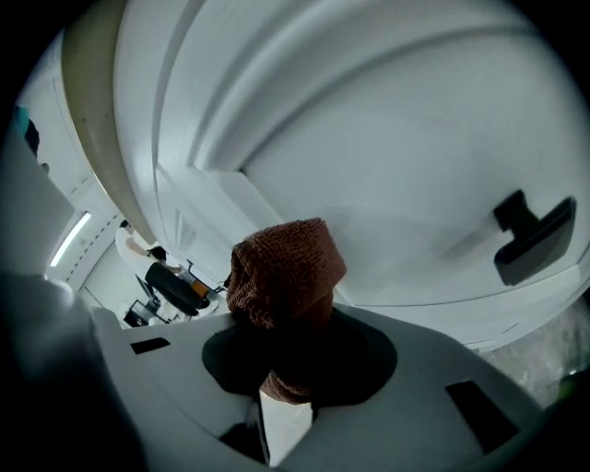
What's the depth of the spot at <205, 343> in this frame?

4.5 centimeters

Depth of the spot at <215, 347> from the viewer?

4.6 centimeters

